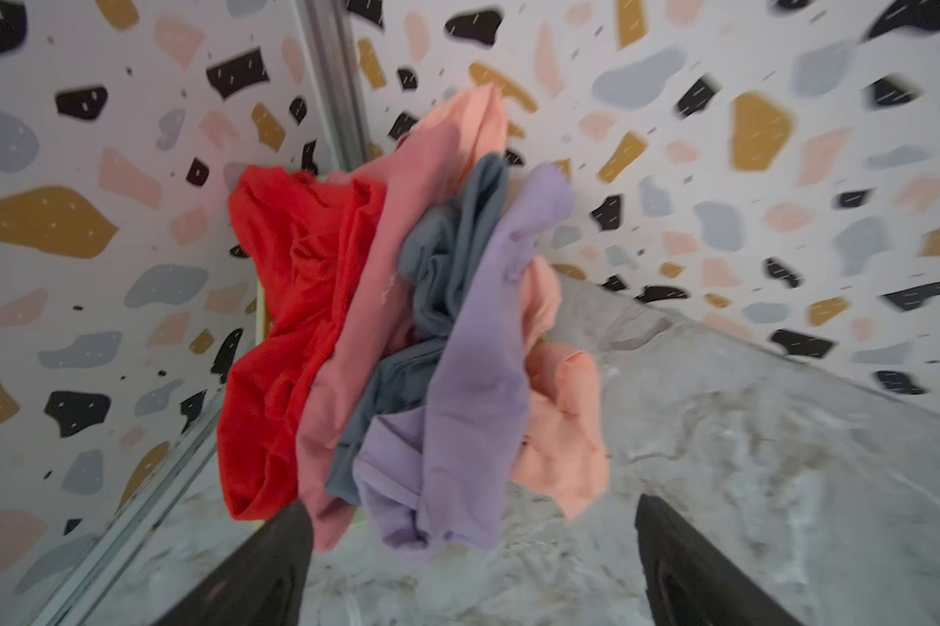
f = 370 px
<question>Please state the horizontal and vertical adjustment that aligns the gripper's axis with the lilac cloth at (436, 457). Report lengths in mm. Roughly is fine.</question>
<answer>Left 18 mm, down 57 mm</answer>
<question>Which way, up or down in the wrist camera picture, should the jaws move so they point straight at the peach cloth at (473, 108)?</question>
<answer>Up</answer>
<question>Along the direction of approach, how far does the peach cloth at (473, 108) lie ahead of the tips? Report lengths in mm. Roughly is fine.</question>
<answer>292 mm</answer>
